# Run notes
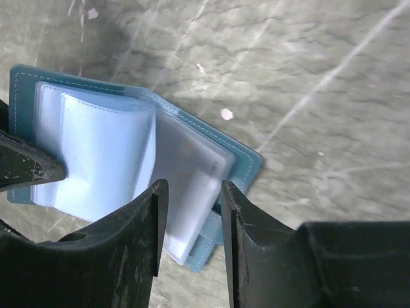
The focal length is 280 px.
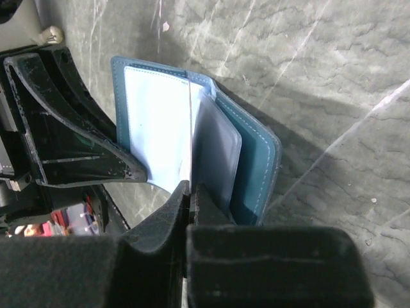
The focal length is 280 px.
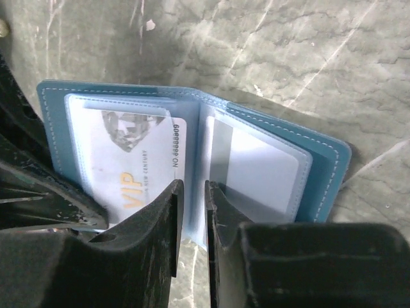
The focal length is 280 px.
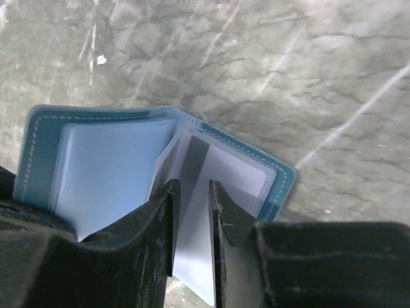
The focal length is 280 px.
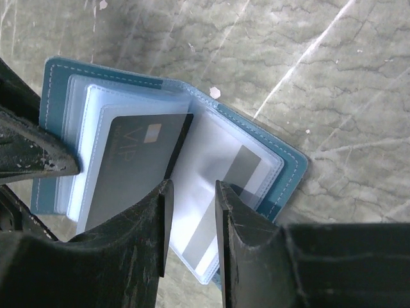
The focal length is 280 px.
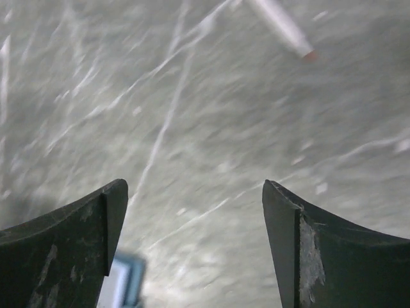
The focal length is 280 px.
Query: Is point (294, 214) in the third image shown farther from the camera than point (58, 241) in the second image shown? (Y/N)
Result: Y
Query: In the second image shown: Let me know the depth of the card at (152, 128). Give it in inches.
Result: 7.8 inches
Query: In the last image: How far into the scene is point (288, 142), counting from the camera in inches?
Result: 9.8 inches
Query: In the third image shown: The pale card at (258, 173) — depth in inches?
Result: 5.2 inches
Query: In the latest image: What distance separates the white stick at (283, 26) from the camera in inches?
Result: 9.7 inches
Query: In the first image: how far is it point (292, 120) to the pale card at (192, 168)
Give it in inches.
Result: 2.6 inches
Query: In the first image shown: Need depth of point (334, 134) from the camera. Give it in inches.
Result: 5.5 inches
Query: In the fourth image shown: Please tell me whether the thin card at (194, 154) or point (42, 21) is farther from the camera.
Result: point (42, 21)
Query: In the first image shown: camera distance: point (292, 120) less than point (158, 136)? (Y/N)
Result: Y
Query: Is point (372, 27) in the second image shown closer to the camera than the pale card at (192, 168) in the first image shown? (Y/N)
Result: Y
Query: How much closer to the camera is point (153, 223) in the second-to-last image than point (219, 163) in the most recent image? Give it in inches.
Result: 6.4 inches
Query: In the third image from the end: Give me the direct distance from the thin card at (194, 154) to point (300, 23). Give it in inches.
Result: 3.2 inches
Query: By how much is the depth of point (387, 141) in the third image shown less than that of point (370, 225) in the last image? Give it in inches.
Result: 5.3 inches
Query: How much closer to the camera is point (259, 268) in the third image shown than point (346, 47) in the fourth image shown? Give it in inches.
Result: 3.3 inches
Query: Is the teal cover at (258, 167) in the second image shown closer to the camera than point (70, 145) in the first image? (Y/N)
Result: Y
